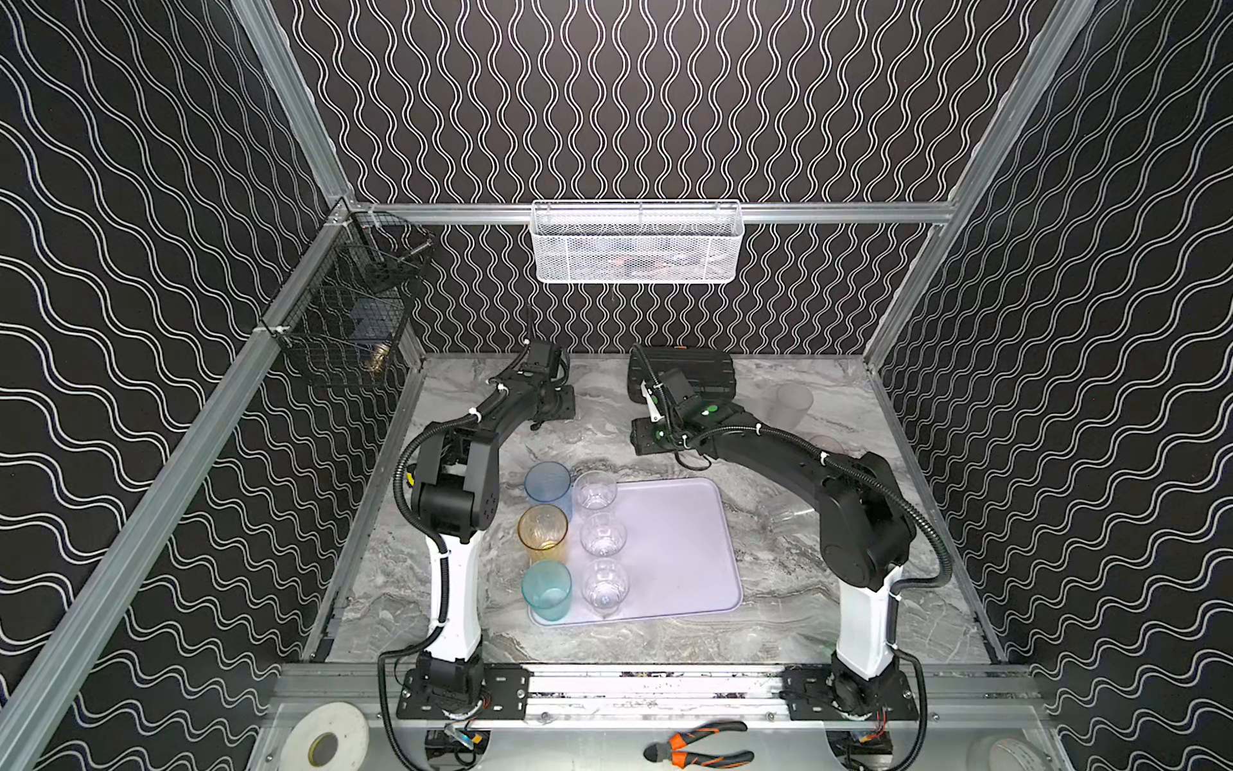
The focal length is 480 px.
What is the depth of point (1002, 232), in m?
0.842
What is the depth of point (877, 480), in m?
0.527
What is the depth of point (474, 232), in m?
1.017
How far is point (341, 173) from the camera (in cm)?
89.1
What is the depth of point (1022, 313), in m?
0.787
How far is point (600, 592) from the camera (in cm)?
85.4
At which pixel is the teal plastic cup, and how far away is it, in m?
(547, 588), 0.853 m
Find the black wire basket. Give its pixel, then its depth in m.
(343, 314), 0.952 m
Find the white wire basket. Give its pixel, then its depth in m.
(582, 241), 1.298 m
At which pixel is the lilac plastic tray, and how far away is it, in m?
(680, 558), 0.896 m
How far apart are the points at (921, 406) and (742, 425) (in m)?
0.664
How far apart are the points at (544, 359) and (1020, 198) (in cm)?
85.1
